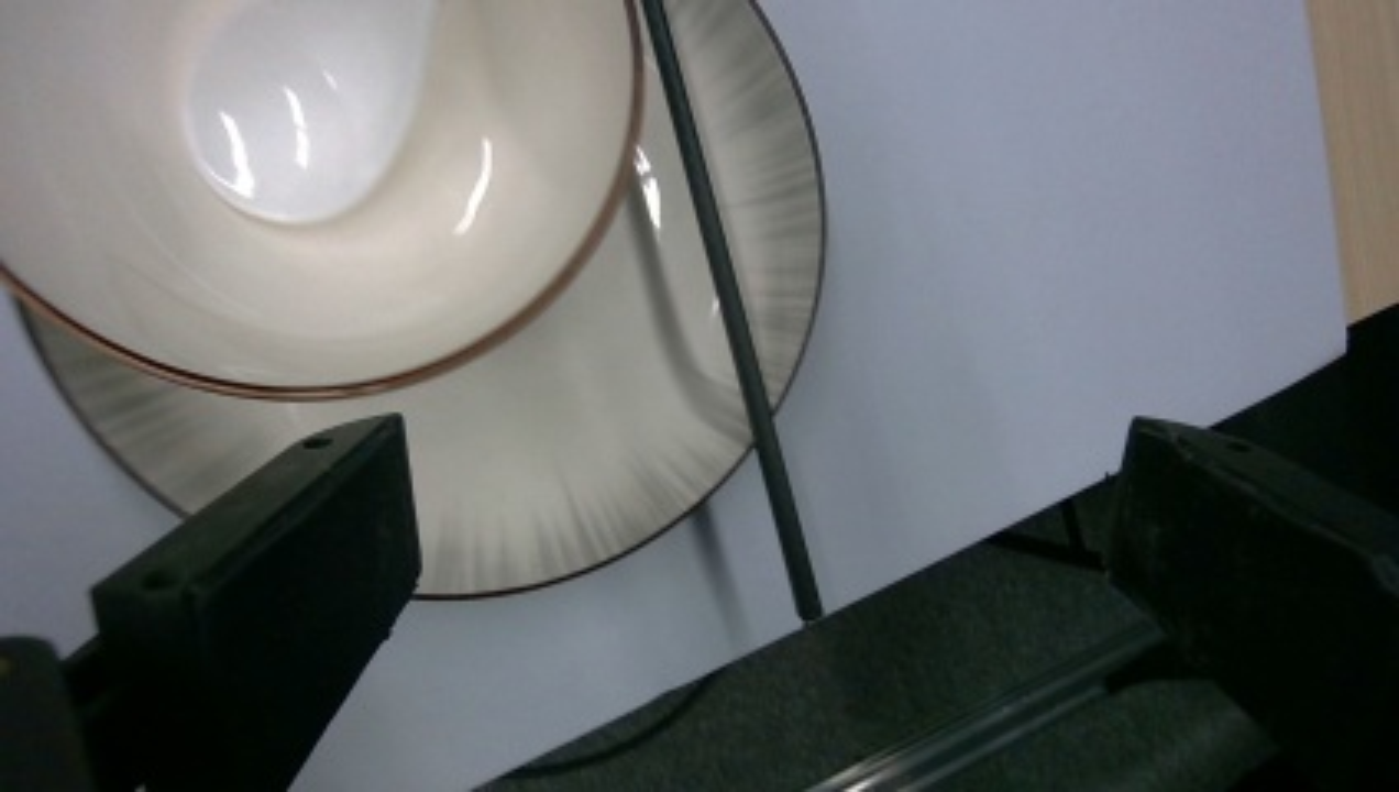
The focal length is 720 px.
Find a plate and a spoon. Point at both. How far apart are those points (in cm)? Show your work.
Plate: at (579, 437), depth ≈ 20.0 cm
Spoon: at (311, 64), depth ≈ 15.2 cm
Gap across the image ≈ 9.6 cm
Depth gap = 20.0 - 15.2 = 4.8 cm
Total distance = √(gap across the image² + depth gap²) = √(9.6² + 4.8²) = 10.7 cm
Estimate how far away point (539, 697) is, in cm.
21.3
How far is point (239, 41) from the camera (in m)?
0.151
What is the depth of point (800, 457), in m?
0.226
